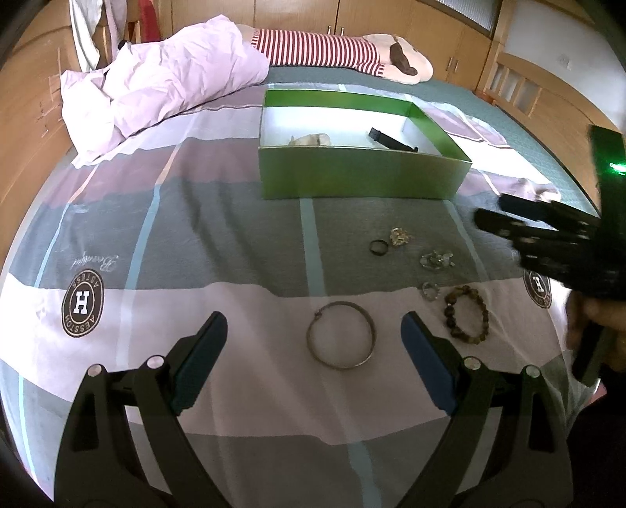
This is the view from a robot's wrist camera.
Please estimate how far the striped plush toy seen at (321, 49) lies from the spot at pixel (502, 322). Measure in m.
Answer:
Looks like 1.001 meters.
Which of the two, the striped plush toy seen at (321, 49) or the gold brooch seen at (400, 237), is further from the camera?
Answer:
The more distant is the striped plush toy.
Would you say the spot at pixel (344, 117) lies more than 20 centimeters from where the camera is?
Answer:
yes
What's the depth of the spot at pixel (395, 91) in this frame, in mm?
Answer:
Maybe 644 millimeters.
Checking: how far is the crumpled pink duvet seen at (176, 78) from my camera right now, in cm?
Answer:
Depth: 35.3 centimeters.
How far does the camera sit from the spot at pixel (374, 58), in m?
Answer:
I'd say 0.718 meters.
